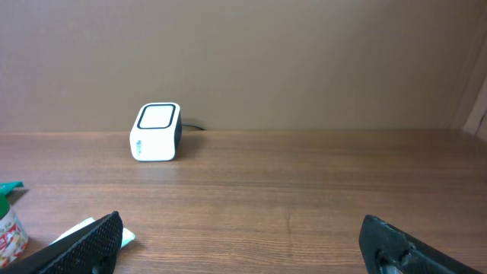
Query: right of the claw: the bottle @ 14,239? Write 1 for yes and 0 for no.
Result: 0
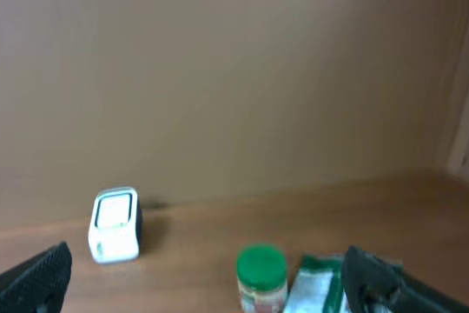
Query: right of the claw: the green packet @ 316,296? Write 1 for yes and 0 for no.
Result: 1
